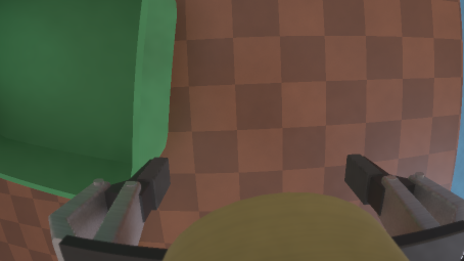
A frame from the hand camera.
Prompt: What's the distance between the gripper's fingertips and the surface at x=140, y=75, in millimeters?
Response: Approx. 86 mm.

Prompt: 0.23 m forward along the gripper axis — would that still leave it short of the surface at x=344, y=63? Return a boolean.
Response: False

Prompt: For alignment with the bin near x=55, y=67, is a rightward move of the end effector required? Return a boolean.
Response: False

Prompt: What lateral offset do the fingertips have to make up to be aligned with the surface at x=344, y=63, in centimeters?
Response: Right: 8.0 cm.

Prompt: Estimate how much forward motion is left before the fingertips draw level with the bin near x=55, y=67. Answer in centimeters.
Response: Approx. 9.6 cm.

